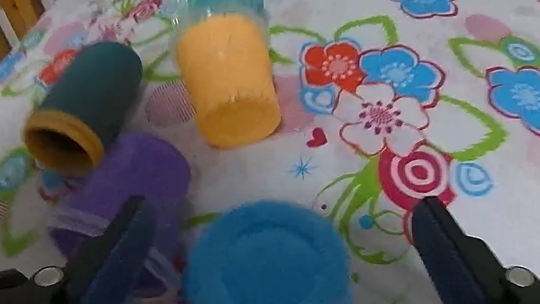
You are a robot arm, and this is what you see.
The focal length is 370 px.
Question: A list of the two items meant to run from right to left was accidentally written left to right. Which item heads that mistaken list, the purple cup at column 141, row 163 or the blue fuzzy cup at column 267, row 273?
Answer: the purple cup

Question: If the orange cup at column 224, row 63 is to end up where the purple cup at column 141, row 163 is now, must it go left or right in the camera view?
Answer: left

